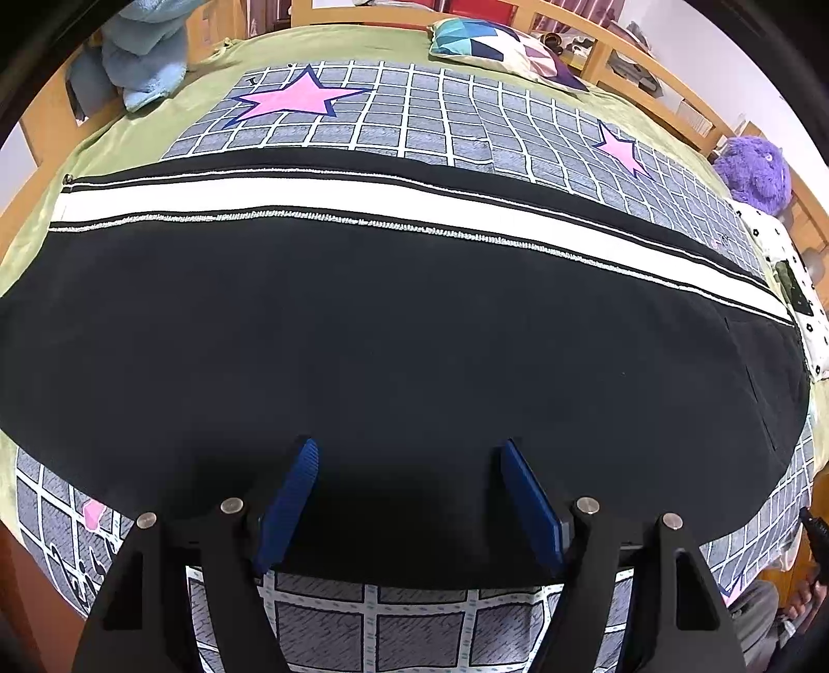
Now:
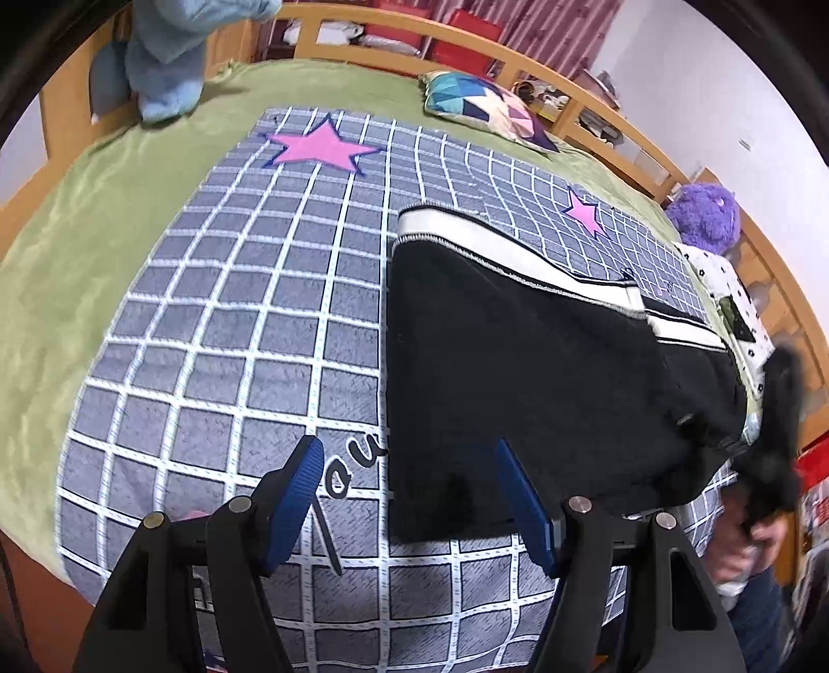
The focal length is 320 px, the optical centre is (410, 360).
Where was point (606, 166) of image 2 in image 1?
[646, 114]
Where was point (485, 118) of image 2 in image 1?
[498, 57]
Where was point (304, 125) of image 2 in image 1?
[282, 81]
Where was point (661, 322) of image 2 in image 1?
[721, 278]
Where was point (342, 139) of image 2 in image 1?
[322, 86]
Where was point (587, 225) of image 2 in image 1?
[624, 162]
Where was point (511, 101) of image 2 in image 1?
[528, 42]
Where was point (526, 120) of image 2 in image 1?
[546, 59]
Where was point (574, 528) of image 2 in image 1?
on the gripper
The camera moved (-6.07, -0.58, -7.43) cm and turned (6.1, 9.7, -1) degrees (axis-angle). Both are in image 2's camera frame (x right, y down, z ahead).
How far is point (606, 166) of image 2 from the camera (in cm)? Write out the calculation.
In image 1: (646, 114)
Lens distortion: too large to triangulate
Depth by eye: about 95.4 cm
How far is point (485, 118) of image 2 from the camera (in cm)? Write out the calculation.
In image 1: (498, 57)
Lens distortion: too large to triangulate
Depth by eye: about 58.1 cm
